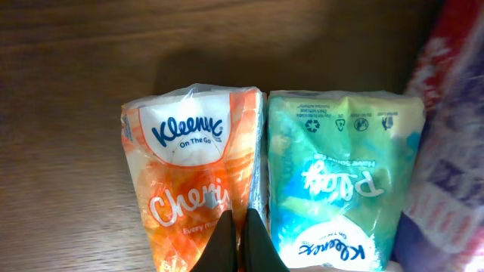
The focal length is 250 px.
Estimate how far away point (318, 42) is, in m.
0.104
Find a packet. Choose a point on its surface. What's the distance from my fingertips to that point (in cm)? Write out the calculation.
Where the fingertips would meet: pixel (240, 223), depth ~ 9.5 cm
Packet: pixel (192, 133), depth ~ 8.9 cm
Forward = object depth - fingertip depth = 8.9 - 9.5 = -0.6 cm
Right of the fingertips ~ -1.7 cm
Down from the fingertips ~ -3.5 cm
Distance = sqrt(forward**2 + right**2 + down**2) = sqrt((-0.6)**2 + (-1.7)**2 + (-3.5)**2) = 3.9 cm
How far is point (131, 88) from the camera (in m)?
0.109
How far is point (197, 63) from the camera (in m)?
0.106
